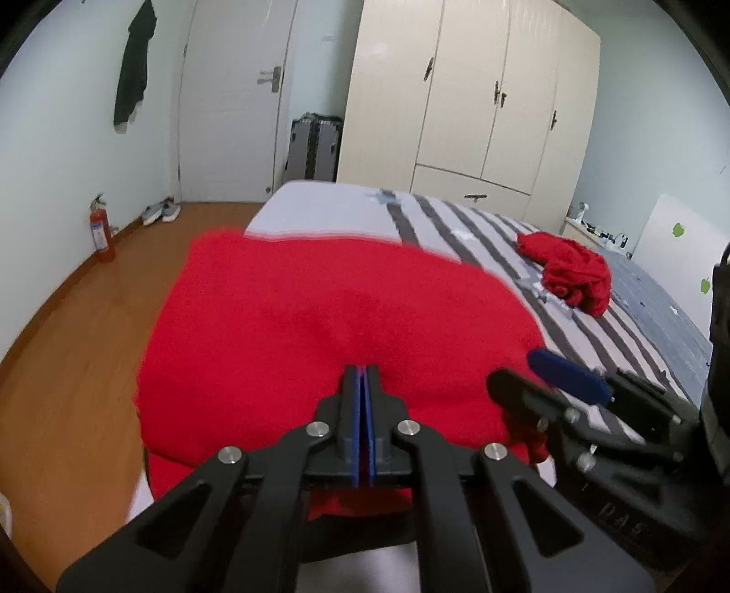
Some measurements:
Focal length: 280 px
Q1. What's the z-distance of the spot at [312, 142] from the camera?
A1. 1.292m

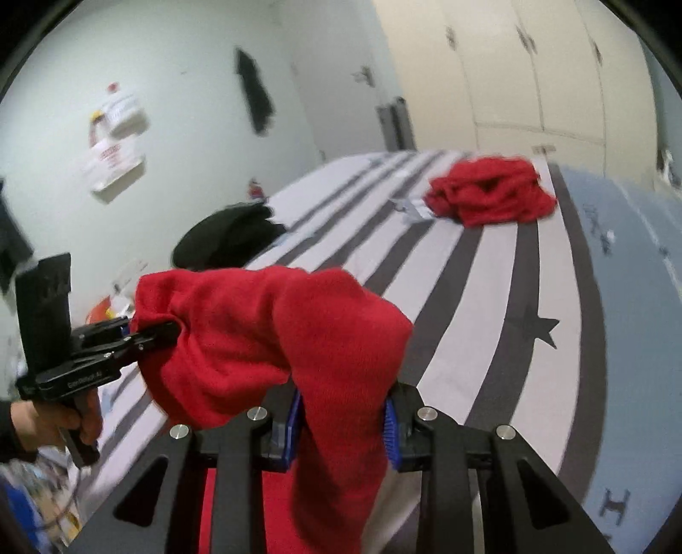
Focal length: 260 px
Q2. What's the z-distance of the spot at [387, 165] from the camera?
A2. 0.803m

